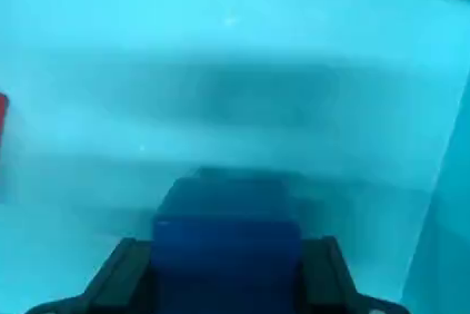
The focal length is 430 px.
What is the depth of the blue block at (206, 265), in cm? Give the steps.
Physical size ≈ 4.3 cm
Endpoints: (151, 264), (296, 267)
Apparent size = √((296 − 151)² + (267 − 264)²) = 145 px
Distance = focal length × physical size / apparent size = 430 × 4.3 / 145 = 12.8 cm
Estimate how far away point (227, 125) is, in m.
0.209
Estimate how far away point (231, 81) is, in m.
0.203
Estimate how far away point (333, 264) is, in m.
0.126
